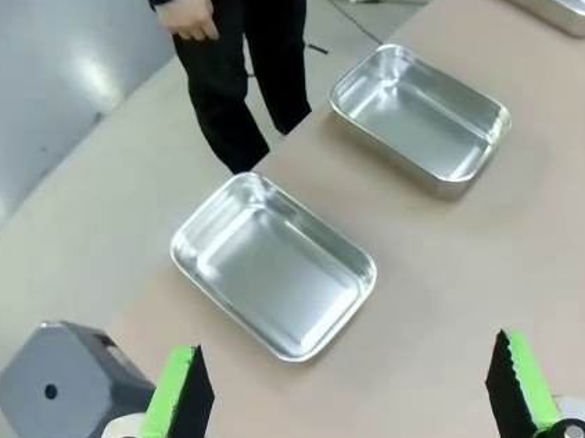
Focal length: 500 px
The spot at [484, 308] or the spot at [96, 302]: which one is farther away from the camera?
spot at [96, 302]
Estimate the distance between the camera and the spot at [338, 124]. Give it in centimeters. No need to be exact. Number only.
60
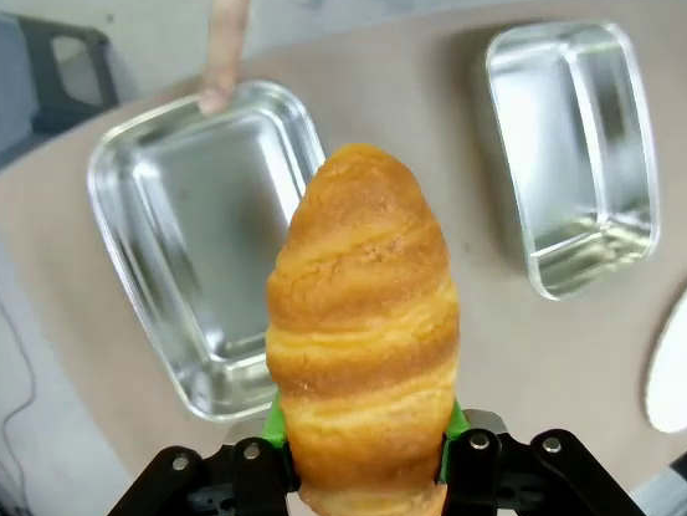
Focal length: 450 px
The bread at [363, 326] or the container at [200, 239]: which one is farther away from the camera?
container
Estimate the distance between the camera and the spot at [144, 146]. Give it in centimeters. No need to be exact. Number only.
25
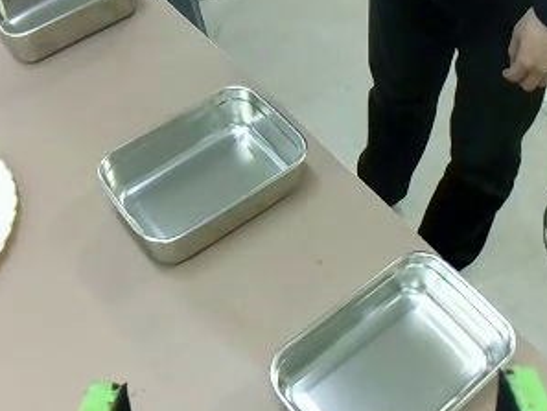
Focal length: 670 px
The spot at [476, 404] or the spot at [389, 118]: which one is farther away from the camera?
spot at [389, 118]
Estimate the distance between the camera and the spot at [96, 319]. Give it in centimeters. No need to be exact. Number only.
59
